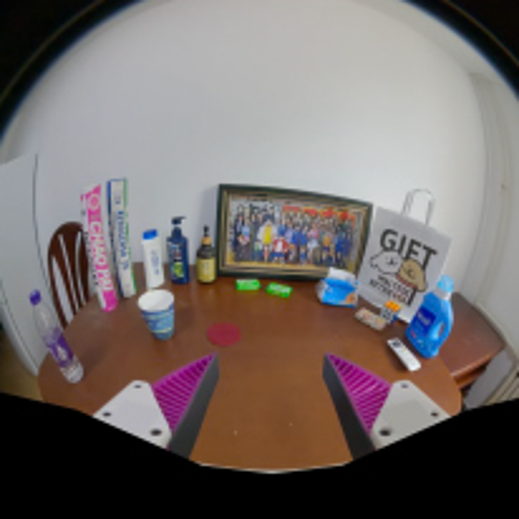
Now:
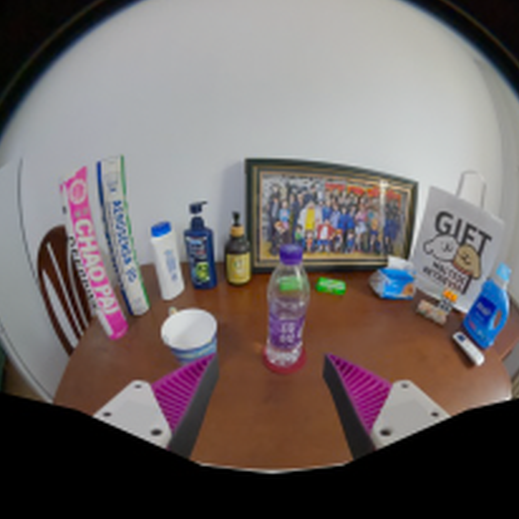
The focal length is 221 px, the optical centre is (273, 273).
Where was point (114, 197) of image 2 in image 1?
[118, 208]
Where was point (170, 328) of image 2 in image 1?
[145, 301]
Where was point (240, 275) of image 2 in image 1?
[206, 275]
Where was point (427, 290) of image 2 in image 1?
[371, 301]
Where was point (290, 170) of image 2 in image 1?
[255, 194]
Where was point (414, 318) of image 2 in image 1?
[351, 323]
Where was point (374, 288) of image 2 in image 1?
[317, 294]
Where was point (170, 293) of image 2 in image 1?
[152, 283]
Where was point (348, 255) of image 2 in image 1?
[300, 266]
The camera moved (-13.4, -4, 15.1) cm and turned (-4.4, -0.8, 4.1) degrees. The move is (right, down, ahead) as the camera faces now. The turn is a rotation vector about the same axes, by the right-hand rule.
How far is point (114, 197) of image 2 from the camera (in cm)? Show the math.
Same point in image 1: (118, 208)
Lens distortion: too large to triangulate
Depth ≈ 33.7 cm
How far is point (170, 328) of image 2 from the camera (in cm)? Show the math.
Same point in image 1: (145, 301)
Lens distortion: too large to triangulate
Depth ≈ 33.2 cm
